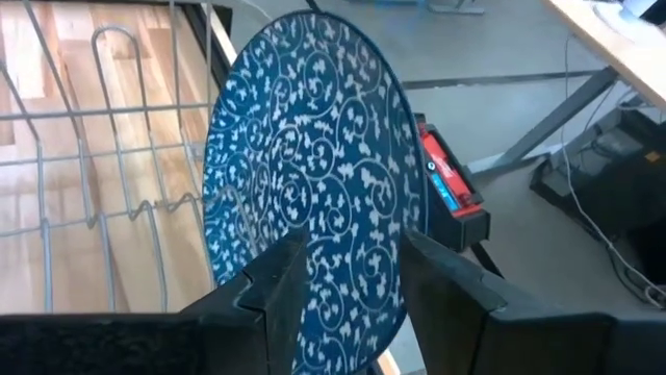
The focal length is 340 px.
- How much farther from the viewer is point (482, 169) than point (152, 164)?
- About 139.6 centimetres
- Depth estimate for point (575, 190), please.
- About 167.2 centimetres
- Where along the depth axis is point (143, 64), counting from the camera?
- About 37.9 centimetres
